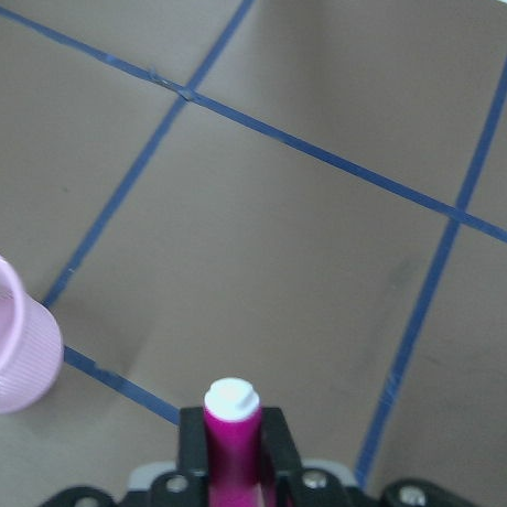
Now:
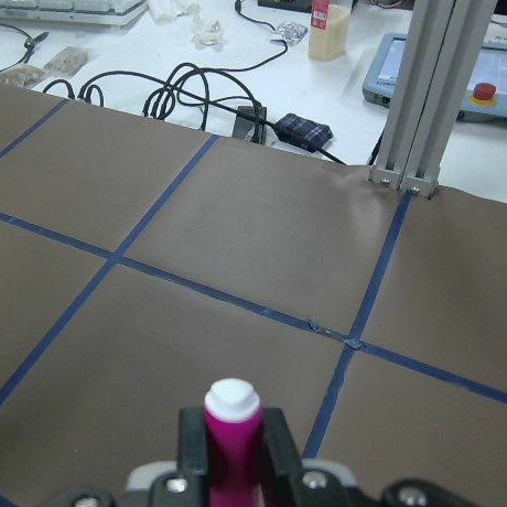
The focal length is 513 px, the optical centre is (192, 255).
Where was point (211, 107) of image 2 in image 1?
out of view
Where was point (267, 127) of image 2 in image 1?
out of view
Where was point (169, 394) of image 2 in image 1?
out of view
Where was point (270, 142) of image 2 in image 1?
out of view
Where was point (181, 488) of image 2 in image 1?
moved
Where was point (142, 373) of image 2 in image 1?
out of view
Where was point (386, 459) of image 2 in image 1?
[189, 199]
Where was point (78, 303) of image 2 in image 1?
out of view
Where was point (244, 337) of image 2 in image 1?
[79, 83]
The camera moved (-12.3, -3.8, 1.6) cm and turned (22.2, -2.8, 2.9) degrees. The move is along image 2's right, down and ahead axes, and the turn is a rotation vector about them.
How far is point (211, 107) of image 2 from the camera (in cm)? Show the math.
Same point in image 1: out of view, so can't triangulate
Depth ≈ 81.5 cm
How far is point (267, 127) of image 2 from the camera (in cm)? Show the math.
Same point in image 1: out of view, so can't triangulate
Depth ≈ 79.8 cm
